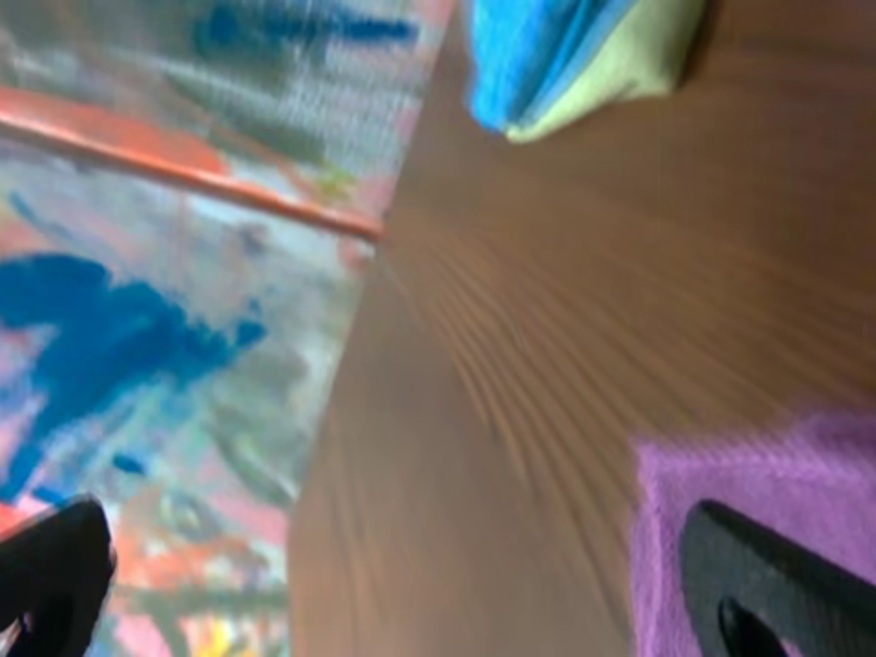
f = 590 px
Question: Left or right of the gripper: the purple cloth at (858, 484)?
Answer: right

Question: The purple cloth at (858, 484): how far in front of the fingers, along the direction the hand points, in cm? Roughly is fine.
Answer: 5 centimeters

